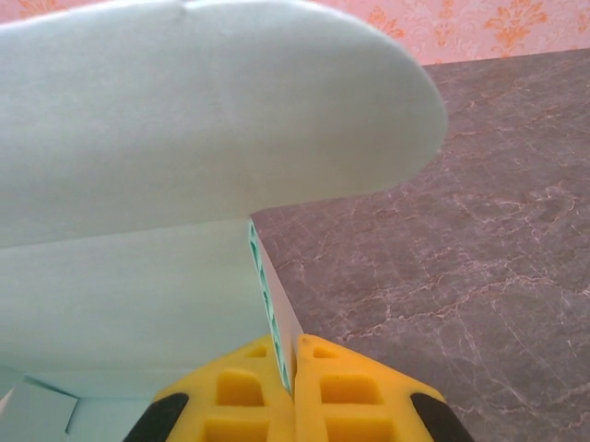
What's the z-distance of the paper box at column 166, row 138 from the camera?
~5.4cm
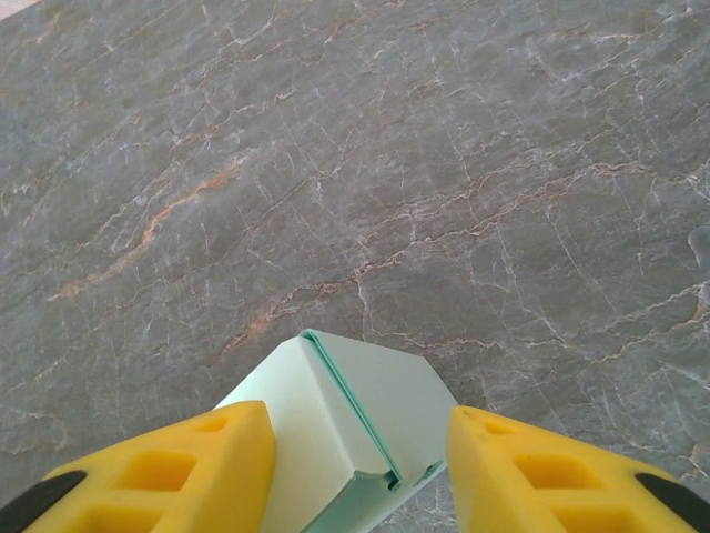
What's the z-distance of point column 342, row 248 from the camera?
~22.5cm
